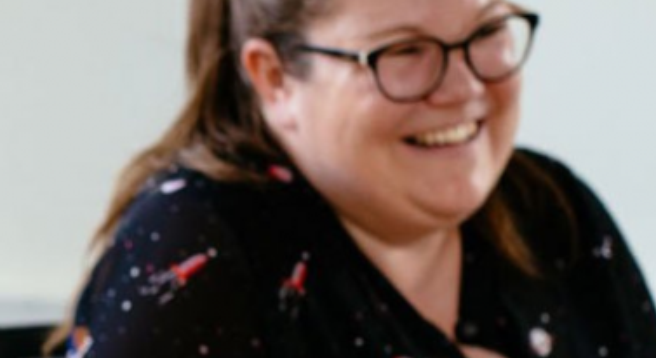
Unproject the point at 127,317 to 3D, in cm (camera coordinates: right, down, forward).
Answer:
(-19, 13, 176)

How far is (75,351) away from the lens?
6.14 ft

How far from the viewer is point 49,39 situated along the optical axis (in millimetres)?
2756

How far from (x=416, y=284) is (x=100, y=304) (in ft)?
1.16

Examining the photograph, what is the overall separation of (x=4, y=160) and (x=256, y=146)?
871 mm

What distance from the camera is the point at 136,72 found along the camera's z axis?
2779 mm

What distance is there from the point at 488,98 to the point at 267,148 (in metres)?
0.23

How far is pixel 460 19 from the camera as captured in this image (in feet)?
6.36

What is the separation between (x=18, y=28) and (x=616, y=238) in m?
1.02

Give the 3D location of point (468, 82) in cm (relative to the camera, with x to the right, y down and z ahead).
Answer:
(14, -10, 194)

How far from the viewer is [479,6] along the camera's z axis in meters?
1.95

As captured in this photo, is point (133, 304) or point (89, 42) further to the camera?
point (89, 42)

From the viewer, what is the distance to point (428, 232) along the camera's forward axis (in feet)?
6.47

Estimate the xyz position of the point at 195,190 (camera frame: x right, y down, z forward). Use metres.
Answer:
(-0.13, 0.01, 1.88)

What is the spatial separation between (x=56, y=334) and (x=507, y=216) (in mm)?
516

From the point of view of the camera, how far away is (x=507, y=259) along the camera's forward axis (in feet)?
6.71

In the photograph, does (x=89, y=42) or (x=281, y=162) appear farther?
(x=89, y=42)

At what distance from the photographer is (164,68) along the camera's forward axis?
2783 millimetres

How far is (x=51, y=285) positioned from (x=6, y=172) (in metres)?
0.18

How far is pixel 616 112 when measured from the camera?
2846mm
